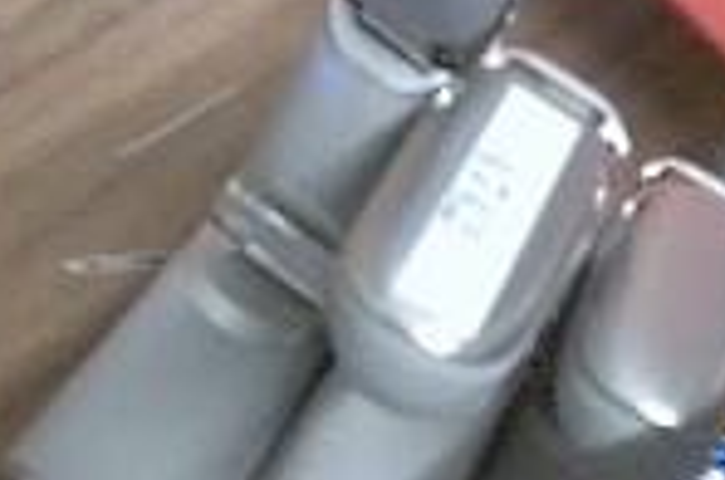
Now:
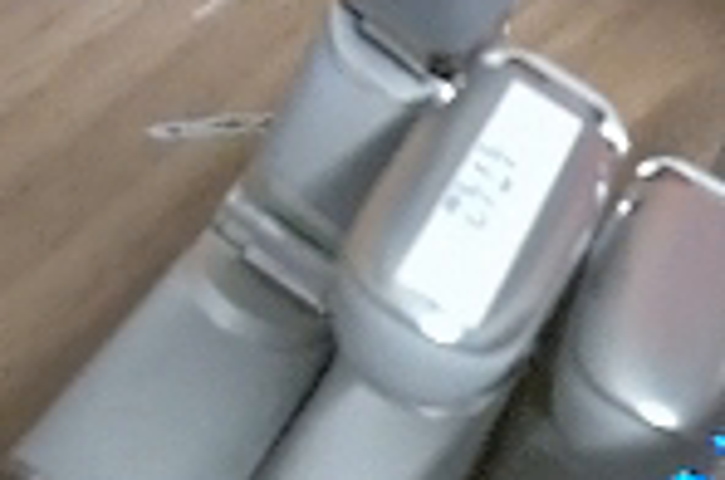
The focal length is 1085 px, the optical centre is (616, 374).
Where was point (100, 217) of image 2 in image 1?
[12, 347]
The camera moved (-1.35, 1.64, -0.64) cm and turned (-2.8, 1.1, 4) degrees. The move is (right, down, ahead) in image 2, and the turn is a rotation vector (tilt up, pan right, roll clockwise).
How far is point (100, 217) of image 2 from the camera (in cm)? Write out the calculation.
In image 1: (12, 347)
Lens distortion: small, but non-square pixels can throw off triangulation
Depth ≈ 16.0 cm
